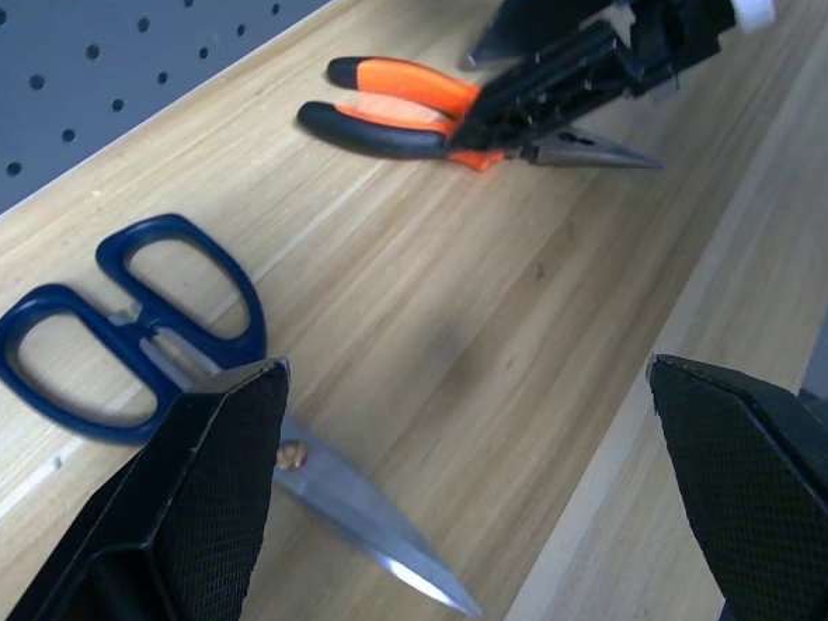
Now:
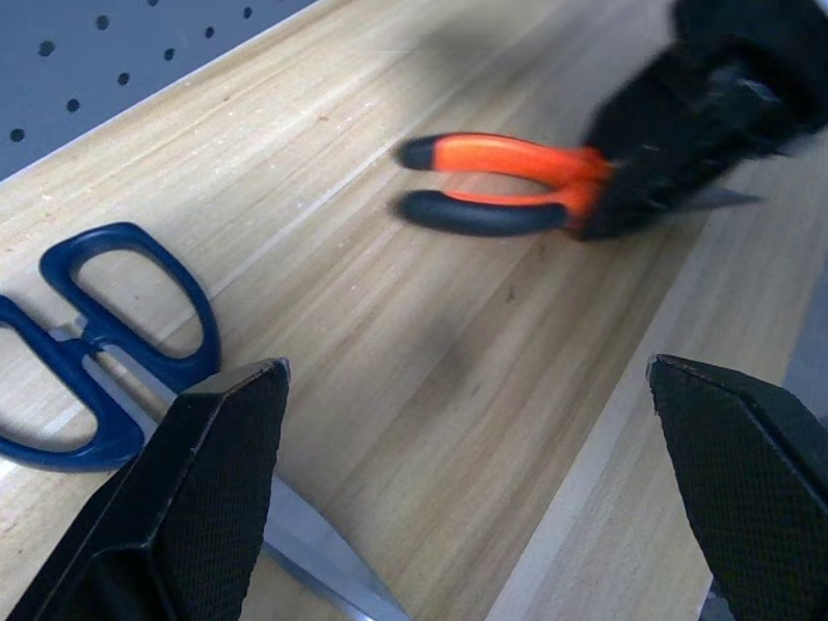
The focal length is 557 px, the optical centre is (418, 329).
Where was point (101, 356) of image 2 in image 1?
[157, 338]
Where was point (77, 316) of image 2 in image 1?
[132, 302]
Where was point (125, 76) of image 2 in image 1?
[164, 75]
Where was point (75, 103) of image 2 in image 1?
[119, 103]
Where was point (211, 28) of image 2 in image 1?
[242, 26]
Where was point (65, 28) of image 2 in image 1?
[110, 32]
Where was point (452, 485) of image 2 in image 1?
[491, 453]
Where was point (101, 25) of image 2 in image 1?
[142, 28]
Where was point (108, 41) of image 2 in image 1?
[149, 43]
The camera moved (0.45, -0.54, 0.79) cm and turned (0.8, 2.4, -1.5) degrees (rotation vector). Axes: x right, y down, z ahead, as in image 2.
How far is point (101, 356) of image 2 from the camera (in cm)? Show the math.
Same point in image 1: (157, 338)
Lens distortion: small
With the camera's turn undone = (157, 338) rotated by (-0.8, -2.4, 1.5) degrees = (128, 339)
Disparity in x = 128 − 101 = 27 px
Pixels from centre = 128 − 418 = -290 px
Depth = (focal length × move right − pixels from centre × move ahead) ÷ disparity = (557 × 0.45 − (-290) × 0.79) ÷ 27 = (250.65 − (-229.1)) ÷ 27 = 479.75 ÷ 27 = 17.8 cm
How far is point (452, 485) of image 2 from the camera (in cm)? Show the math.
Same point in image 1: (491, 453)
Lens distortion: small
With the camera's turn undone = (491, 453) rotated by (-0.8, -2.4, 1.5) degrees = (464, 462)
Disparity in y = 462 − 485 = -23 px
Pixels from centre = 462 − 329 = 133 px
Depth = (focal length × move down − pixels from centre × move ahead) ÷ disparity = (557 × (-0.54) − 133 × 0.79) ÷ (-23) = (-300.78 − 105.07) ÷ (-23) = -405.85 ÷ (-23) = 17.6 cm
